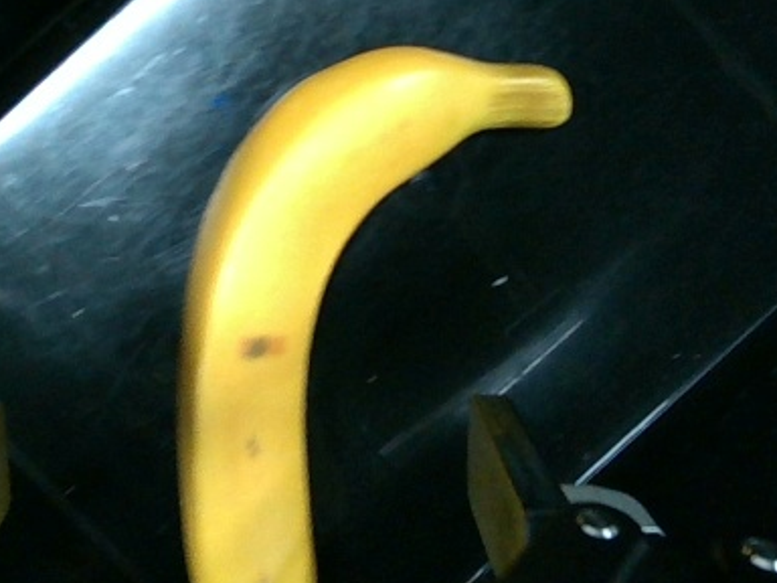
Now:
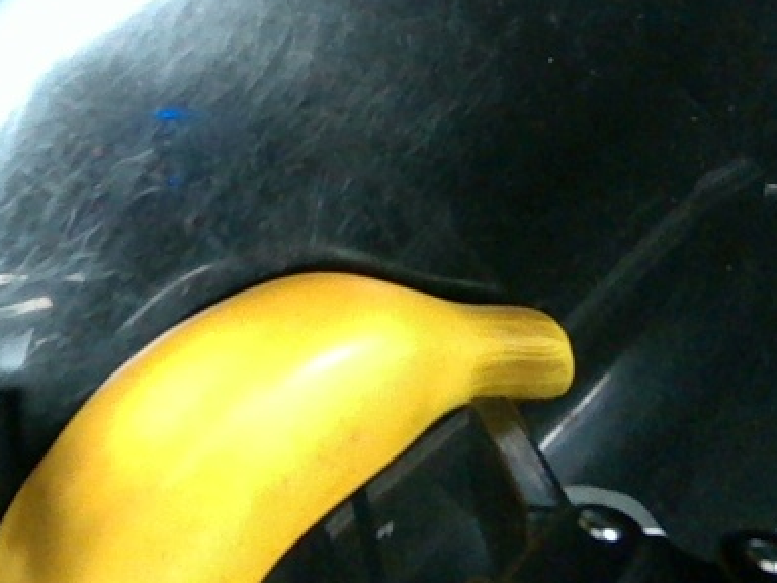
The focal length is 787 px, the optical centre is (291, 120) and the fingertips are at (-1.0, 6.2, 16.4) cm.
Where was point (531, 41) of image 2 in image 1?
out of view
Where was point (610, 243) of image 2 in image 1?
[657, 99]
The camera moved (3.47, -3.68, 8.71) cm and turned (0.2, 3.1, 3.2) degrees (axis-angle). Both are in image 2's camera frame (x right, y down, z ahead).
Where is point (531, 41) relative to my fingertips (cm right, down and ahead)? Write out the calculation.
In image 1: out of view, so can't triangulate
Depth by eye ≈ 16.0 cm
Right of the camera = (x − centre x) × depth / focal length = (531 − 291) × 16.0 / 787 = 4.9 cm
Down from the camera = (y − centre y) × depth / focal length = (41 − 120) × 16.0 / 787 = -1.6 cm
Offset = (right, down, depth) − fingertips = (4.9, -1.6, 16.0) − (-1.0, 6.2, 16.4) = (5.9, -7.8, -0.4) cm
Would closing now pinch that exact spot? no
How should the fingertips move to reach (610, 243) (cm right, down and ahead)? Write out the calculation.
In image 1: (657, 99)
Lens distortion: small
Corrected for the turn = (657, 99) rotated by (-0.2, -3.1, -3.2) degrees = (605, 83)
Shift in y = 83 − 243 = -160 px
Pixels from centre = 83 − 120 = -37 px
Depth = (focal length × move down − pixels from centre × move ahead) / shift = (787 × (-3.68) − (-37) × 8.71) / (-160) = (-2896.16 − (-322.27)) / (-160) = -2573.89 / (-160) = 16.1 cm
Right of the camera = (x − centre x) × depth / focal length = (610 − 291) × 16.1 / 787 = 6.5 cm
Down from the camera = (y − centre y) × depth / focal length = (243 − 120) × 16.1 / 787 = 2.5 cm
Offset = (right, down, depth) − fingertips = (6.5, 2.5, 16.1) − (-1.0, 6.2, 16.4) = (7.5, -3.7, -0.3) cm
Would closing now pinch that exact spot? no
